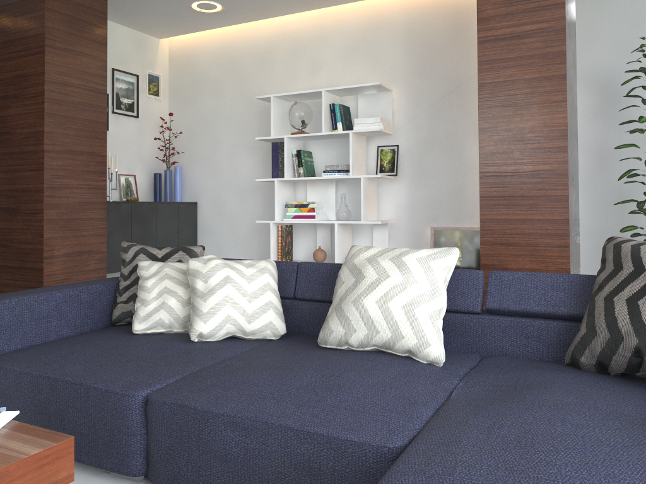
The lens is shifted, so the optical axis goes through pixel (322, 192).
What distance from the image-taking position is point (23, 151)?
4042mm

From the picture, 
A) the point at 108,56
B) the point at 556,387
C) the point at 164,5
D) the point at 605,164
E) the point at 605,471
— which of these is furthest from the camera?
the point at 108,56

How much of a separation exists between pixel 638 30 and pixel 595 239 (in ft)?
4.61

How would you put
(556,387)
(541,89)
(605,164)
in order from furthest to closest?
(605,164), (541,89), (556,387)

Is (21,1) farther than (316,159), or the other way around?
(316,159)

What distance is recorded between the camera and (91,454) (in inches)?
69.7

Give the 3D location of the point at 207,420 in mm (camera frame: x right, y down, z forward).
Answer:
(-324, 638, 1561)

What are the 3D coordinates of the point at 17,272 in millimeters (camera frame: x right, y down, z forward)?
(-2213, 583, 4042)

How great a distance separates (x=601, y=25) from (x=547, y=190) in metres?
1.57

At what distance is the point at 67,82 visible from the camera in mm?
4119

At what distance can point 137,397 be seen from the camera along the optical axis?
1.70 meters

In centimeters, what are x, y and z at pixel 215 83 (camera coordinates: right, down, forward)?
(-104, -106, 541)

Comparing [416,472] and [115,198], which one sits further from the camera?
[115,198]

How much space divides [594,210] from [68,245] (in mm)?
3731

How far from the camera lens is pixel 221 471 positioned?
1534 mm

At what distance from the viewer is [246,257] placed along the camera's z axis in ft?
17.1

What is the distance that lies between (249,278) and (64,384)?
81 centimetres

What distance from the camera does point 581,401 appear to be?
4.80ft

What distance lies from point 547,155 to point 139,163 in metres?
3.78

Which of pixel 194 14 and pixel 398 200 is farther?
pixel 194 14

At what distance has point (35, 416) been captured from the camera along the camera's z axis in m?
1.90

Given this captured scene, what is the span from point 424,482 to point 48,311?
1.85m

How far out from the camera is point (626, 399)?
1.50 metres
